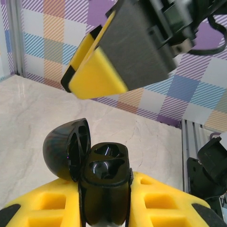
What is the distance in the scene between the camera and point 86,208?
7.1 cm

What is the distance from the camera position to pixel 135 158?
1.717 ft

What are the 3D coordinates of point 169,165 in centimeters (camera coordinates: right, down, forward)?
(15.8, 14.6, 53.0)

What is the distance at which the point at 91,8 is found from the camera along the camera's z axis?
63.2 centimetres

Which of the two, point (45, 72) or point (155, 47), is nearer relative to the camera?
point (155, 47)

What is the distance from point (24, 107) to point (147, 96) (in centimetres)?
45.4

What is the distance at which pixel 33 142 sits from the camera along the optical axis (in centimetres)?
49.5

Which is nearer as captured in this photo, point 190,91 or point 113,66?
point 113,66

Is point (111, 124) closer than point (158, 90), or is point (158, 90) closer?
point (111, 124)

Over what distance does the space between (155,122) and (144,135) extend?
0.316 ft

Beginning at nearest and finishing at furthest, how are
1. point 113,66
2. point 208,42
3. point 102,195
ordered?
point 102,195, point 113,66, point 208,42

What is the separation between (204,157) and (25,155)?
0.424 meters

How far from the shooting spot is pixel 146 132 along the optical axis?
63.0 cm

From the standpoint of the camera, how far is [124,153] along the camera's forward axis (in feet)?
0.308

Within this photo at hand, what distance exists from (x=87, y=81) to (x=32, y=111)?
53.1cm

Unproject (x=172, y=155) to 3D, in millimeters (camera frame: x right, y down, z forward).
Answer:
(177, 126, 566)

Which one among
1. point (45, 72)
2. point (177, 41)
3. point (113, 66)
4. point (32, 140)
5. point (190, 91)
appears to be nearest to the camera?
point (113, 66)

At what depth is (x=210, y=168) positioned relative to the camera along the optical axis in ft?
1.321

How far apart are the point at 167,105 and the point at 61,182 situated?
70.4cm

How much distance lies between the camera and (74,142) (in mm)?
81

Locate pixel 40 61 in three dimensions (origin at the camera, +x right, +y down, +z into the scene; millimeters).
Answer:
(-318, -228, 792)

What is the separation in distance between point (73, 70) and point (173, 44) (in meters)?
0.095

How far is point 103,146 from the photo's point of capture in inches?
4.03
